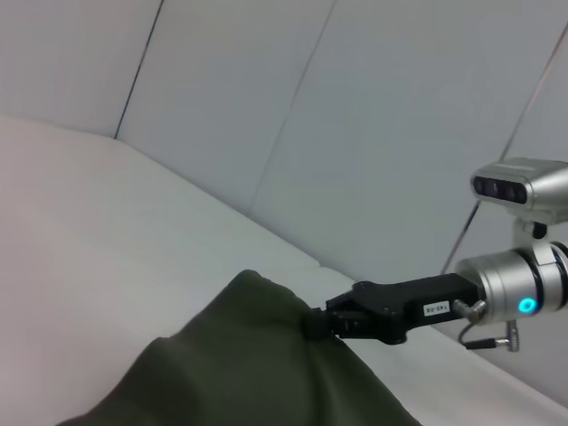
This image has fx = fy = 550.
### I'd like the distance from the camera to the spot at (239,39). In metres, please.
1.103 m

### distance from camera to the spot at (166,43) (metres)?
1.187 m

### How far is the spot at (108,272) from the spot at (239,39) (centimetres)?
66.9 cm

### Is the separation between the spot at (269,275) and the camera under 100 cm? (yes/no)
Yes

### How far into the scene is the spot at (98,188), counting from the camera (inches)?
33.4 in

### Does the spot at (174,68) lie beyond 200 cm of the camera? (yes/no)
No

